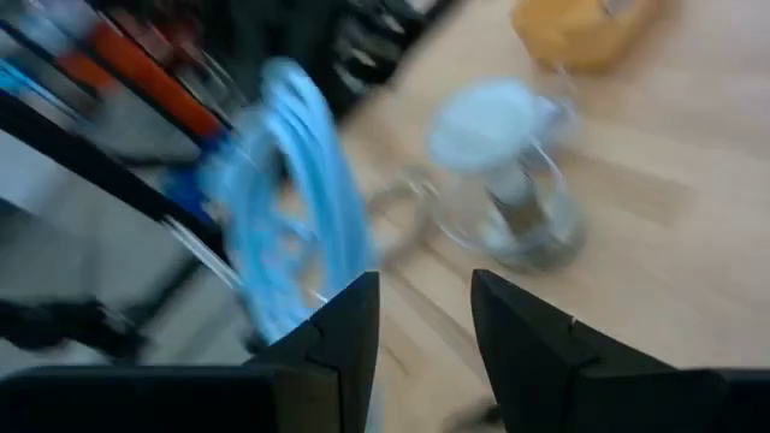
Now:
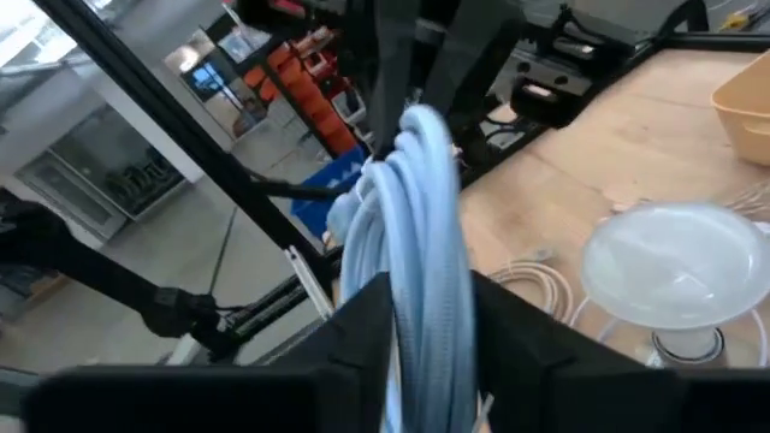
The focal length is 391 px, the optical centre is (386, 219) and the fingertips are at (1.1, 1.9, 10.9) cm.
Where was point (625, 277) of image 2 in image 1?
[453, 143]
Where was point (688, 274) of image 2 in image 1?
[493, 129]
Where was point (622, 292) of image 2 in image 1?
[452, 150]
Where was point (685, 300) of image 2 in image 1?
[492, 146]
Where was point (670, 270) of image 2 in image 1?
[482, 130]
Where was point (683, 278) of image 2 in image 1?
[490, 132]
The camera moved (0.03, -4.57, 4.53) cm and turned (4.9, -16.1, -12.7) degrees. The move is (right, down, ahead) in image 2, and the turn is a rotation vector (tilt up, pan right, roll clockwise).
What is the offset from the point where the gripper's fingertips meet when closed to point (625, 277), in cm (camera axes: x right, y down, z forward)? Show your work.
In image 1: (453, 143)
Lens distortion: small
Corrected for the turn = (453, 143) rotated by (-4.9, 16.1, 12.7) degrees = (586, 202)
Parallax in y = 202 - 277 = -75 px
Pixels from centre = 202 - 219 = -17 px
Depth = (focal length * move down - pixels from centre * move ahead) / parallax = (391 * (-4.57) - (-17) * 4.53) / (-75) = (-1786.87 - (-77.01)) / (-75) = -1709.86 / (-75) = 22.8 cm
Right of the camera ~ 14.1 cm
Down from the camera ~ 3.4 cm
From the fingertips = (right, down, depth) - fingertips = (14.1, 3.4, 22.8) - (1.1, 1.9, 10.9) = (13.0, 1.5, 11.9) cm
Would closing now pinch that exact spot? no
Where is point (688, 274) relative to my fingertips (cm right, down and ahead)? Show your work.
In image 1: (493, 129)
Lens distortion: small
Corrected for the turn = (493, 129) rotated by (-4.9, 16.1, 12.7) degrees = (638, 196)
Parallax in y = 196 - 274 = -78 px
Pixels from centre = 196 - 219 = -23 px
Depth = (focal length * move down - pixels from centre * move ahead) / parallax = (391 * (-4.57) - (-23) * 4.53) / (-78) = (-1786.87 - (-104.19)) / (-78) = -1682.68 / (-78) = 21.6 cm
Right of the camera ~ 16.9 cm
Down from the camera ~ 3.1 cm
From the fingertips = (right, down, depth) - fingertips = (16.9, 3.1, 21.6) - (1.1, 1.9, 10.9) = (15.8, 1.2, 10.7) cm
Would closing now pinch that exact spot? no
